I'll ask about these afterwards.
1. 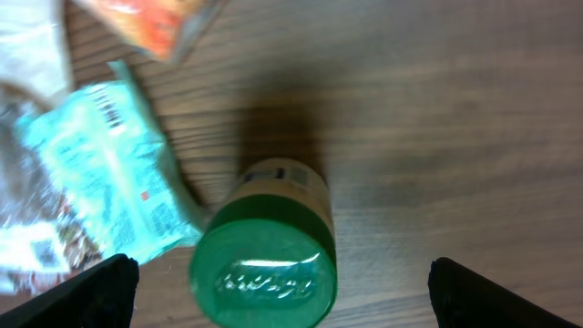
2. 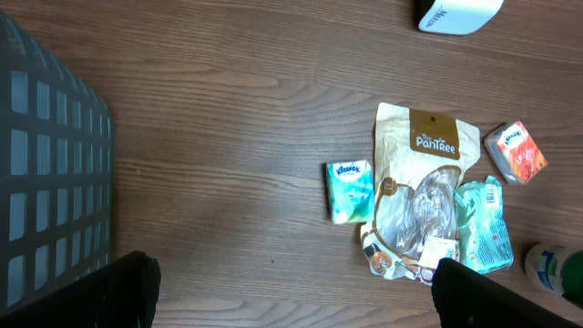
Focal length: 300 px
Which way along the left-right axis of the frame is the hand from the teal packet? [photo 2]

Left

